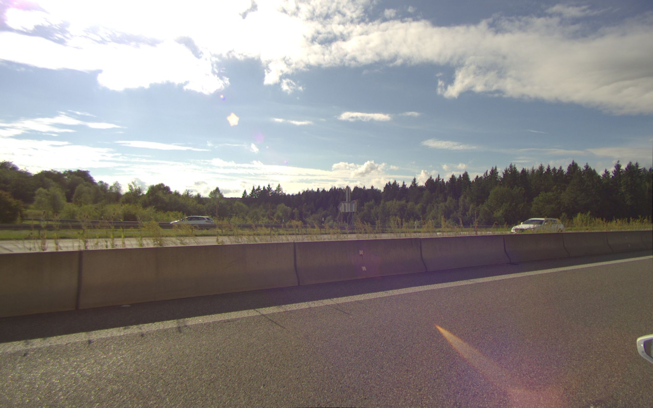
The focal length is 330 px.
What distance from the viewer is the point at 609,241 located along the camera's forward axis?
46.1ft

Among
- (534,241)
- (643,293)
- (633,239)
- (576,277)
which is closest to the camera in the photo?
(643,293)

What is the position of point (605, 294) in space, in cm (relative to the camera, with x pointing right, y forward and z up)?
(510, 618, -156)

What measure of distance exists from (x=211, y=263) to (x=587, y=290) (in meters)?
7.14

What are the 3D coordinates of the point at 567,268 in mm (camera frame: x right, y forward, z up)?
(6207, 8724, -1550)

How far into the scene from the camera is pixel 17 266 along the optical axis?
15.2ft

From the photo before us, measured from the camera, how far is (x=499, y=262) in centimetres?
954

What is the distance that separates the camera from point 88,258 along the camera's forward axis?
197 inches

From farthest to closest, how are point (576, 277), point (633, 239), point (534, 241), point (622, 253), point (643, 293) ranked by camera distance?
1. point (633, 239)
2. point (622, 253)
3. point (534, 241)
4. point (576, 277)
5. point (643, 293)

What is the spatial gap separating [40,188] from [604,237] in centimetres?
9991

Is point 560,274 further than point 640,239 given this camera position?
No

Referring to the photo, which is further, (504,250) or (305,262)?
(504,250)

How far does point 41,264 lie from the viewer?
479 cm

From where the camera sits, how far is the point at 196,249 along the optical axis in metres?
5.83

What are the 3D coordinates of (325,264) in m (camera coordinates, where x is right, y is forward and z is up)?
(-0.06, 7.08, -1.19)

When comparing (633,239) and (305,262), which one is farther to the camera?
(633,239)

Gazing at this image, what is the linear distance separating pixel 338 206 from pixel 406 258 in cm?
2529

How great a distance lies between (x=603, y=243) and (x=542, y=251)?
4.67 m

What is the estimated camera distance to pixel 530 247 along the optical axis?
1098 centimetres

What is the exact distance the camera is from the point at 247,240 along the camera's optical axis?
7708mm

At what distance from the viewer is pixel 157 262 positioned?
5.49 m

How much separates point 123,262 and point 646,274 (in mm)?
11201

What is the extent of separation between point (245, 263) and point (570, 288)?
6.36 meters
